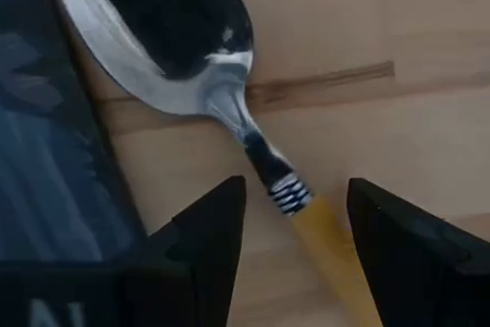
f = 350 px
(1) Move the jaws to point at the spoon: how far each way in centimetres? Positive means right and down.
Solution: [-4.1, -5.5]
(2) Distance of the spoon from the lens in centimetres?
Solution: 9.5
